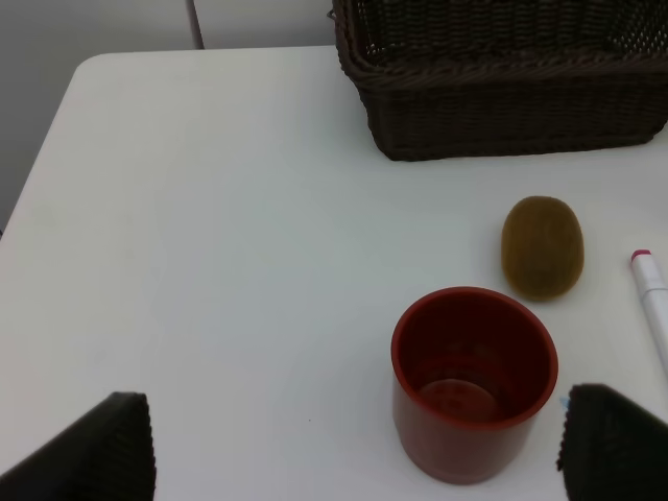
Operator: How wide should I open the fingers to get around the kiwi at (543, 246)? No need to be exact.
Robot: 2in
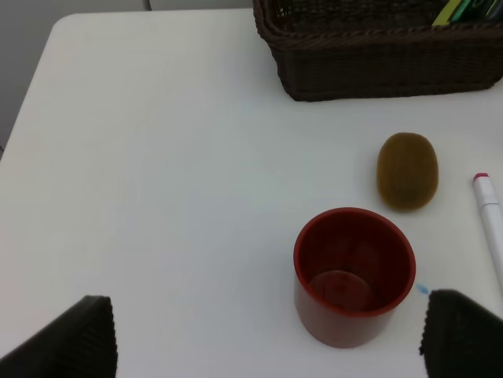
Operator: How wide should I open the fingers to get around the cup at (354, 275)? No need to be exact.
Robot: 3in
